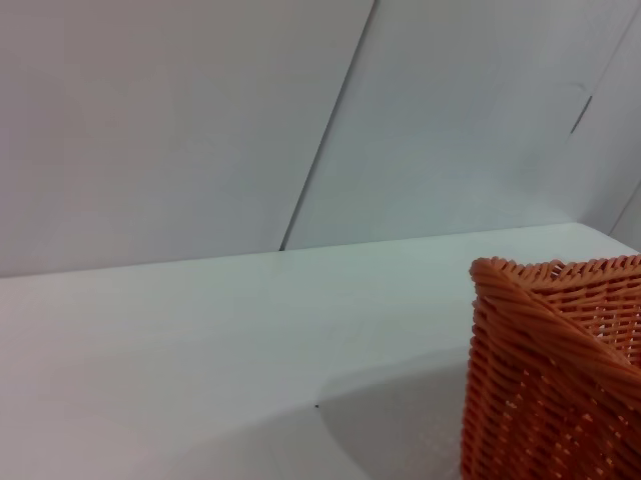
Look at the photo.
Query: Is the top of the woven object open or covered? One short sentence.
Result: Its top is open.
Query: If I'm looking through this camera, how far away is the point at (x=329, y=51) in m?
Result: It's about 0.345 meters away.
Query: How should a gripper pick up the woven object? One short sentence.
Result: Grip it gently by the rim so the weave isn't crushed.
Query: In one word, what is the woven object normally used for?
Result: Storage
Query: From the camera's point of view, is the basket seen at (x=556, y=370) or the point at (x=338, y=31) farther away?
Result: The point at (x=338, y=31) is more distant.
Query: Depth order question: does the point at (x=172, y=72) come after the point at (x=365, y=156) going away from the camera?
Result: No
